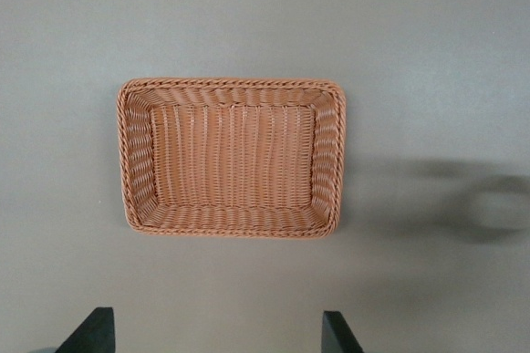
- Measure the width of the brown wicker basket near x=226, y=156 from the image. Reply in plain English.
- Edge to edge, the brown wicker basket near x=226, y=156 spans 244 millimeters.
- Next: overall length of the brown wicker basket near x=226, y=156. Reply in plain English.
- Lengthwise, the brown wicker basket near x=226, y=156 comes in at around 345 millimeters.
